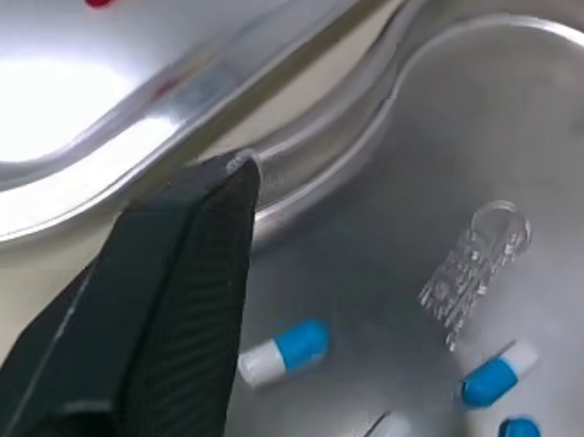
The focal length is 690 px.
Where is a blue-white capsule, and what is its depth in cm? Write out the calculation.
Pixel: (505, 370)
Edge pixels: (464, 403), (530, 346)
Apparent size = sqrt((530 - 464)^2 + (403 - 346)^2) = 87 px
Real size ≈ 2.1 cm
Depth = focal length * real size / apparent size = 690 * 2.1 / 87 = 16.7 cm
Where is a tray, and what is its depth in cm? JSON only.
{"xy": [485, 140], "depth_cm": 18.9}
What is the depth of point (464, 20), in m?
0.20
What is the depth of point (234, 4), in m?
0.20
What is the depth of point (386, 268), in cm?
16.7
